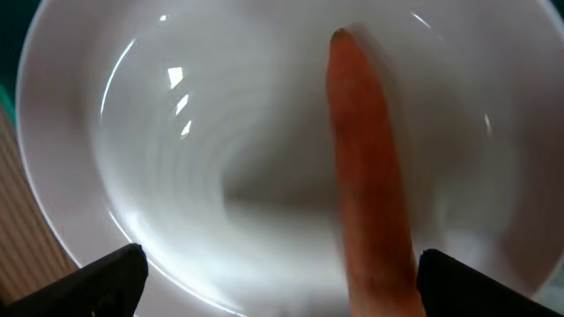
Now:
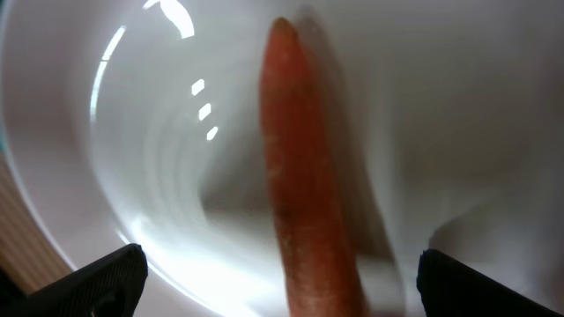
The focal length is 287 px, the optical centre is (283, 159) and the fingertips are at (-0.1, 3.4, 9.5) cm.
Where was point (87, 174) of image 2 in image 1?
[90, 163]
